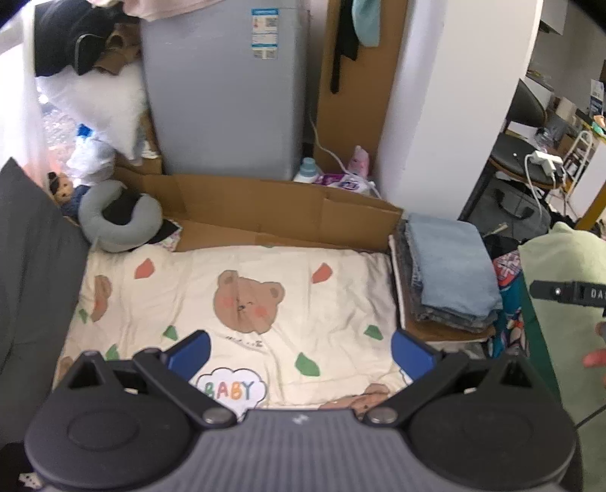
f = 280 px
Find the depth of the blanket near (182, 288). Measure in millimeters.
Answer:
794 mm.
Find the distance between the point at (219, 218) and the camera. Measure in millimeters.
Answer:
968 mm.
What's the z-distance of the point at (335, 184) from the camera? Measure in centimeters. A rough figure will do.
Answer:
85 cm.
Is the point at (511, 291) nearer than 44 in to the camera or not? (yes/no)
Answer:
Yes.
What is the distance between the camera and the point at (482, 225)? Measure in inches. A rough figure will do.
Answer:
37 in.
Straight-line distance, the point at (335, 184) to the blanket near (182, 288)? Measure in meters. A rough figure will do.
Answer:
0.56 m.
